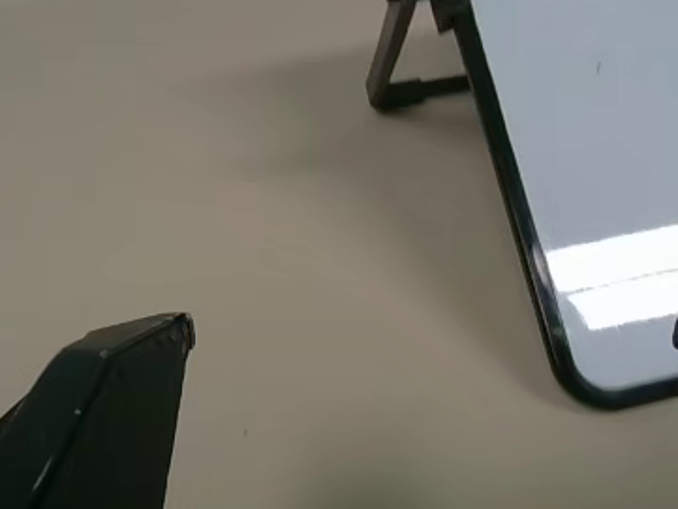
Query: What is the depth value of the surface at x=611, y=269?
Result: 189 mm
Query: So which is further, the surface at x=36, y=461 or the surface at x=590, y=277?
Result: The surface at x=590, y=277
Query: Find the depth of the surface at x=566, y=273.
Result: 189 mm
